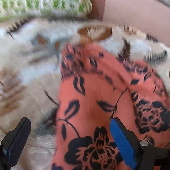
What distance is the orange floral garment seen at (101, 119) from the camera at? It's about 14.9cm away.
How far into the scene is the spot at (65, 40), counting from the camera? Maybe 33.8cm.
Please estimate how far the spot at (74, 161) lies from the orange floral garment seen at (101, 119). Estimated: 6.6cm.
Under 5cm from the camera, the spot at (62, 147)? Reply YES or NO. NO.
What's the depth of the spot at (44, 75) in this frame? Depth: 24.5cm.
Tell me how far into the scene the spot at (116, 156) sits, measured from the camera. It's roughly 12.5cm from the lens.
